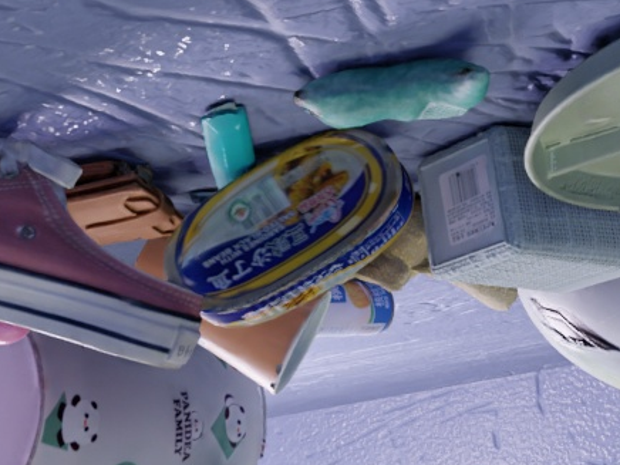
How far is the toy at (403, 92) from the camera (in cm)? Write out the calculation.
Opposite edges: (295, 100), (490, 80)
True size ≈ 9.5 cm
Size in the image = √((490 - 295)² + (100 - 80)²) = 196 px
Focal length ≈ 1300 px
Depth = focal length × true size / size in the image = 1300 × 9.5 / 196 = 63.0 cm
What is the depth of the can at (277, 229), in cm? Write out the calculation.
Opposite edges: (179, 284), (394, 153)
True size ≈ 14.3 cm
Size in the image = √((394 - 179)² + (284 - 153)²) = 252 px
Depth = focal length × true size / size in the image = 1300 × 14.3 / 252 = 73.8 cm
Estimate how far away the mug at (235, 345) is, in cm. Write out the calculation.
Opposite edges: (135, 267), (316, 336)
True size ≈ 13.0 cm
Size in the image = √((316 - 135)² + (336 - 267)²) = 194 px
Depth = focal length × true size / size in the image = 1300 × 13.0 / 194 = 87.1 cm
